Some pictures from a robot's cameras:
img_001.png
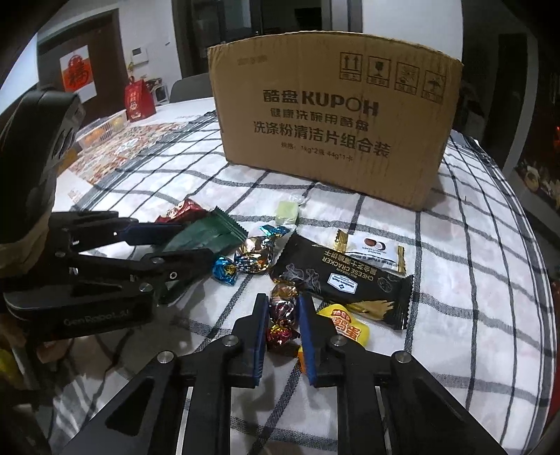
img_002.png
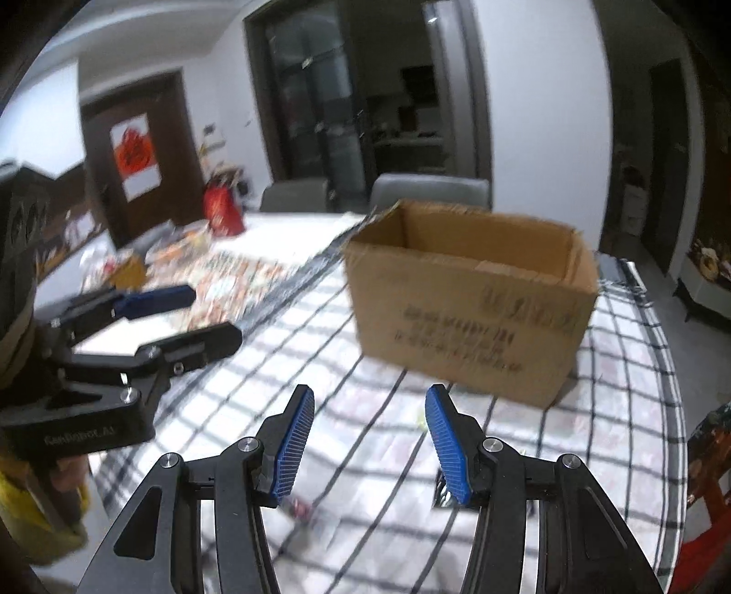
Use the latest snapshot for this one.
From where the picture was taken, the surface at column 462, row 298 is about 9 in away.
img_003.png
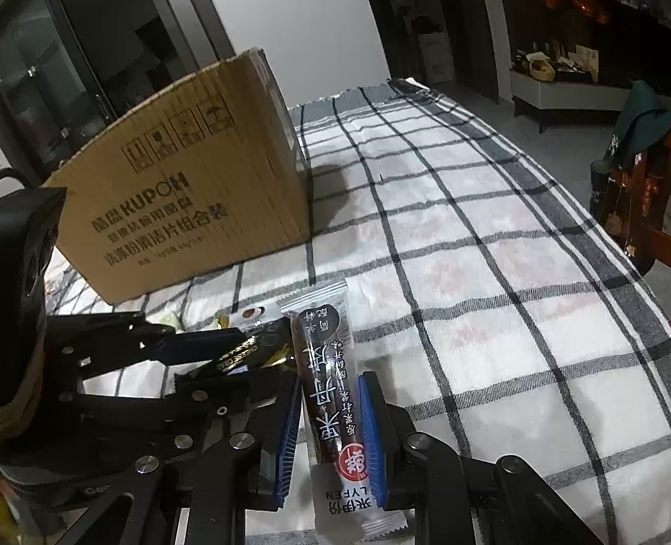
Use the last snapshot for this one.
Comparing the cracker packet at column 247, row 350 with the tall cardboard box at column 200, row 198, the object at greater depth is the tall cardboard box.
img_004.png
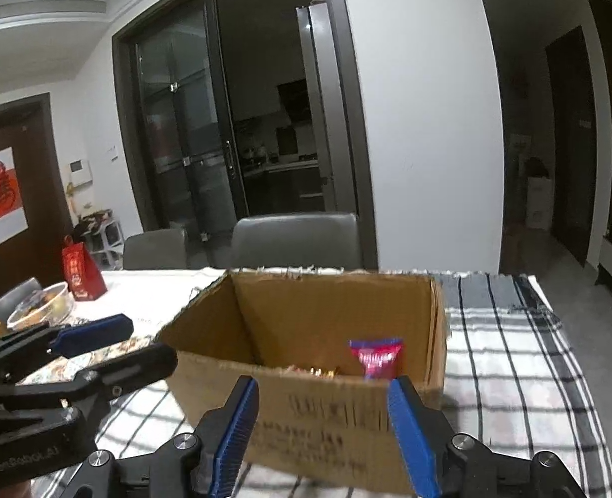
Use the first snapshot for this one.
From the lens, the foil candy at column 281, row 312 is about 4 in away.
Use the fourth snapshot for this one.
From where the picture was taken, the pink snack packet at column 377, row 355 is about 12 in away.
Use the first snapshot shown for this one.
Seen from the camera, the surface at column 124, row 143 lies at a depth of 18 in.
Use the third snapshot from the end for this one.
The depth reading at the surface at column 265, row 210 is 41 in.
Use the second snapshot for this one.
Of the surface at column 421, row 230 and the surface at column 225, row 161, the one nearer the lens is the surface at column 421, row 230.
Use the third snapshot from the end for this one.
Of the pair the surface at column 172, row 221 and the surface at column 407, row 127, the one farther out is the surface at column 407, row 127.
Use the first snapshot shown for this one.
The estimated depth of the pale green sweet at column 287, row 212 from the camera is 7 in.
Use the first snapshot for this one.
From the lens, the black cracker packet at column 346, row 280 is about 5 in away.
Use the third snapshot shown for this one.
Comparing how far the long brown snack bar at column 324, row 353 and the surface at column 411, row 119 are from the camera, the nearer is the long brown snack bar at column 324, row 353.
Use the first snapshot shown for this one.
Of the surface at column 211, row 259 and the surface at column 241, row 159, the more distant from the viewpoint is the surface at column 241, row 159.
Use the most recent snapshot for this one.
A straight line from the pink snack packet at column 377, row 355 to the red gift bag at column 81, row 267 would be 36 in long.
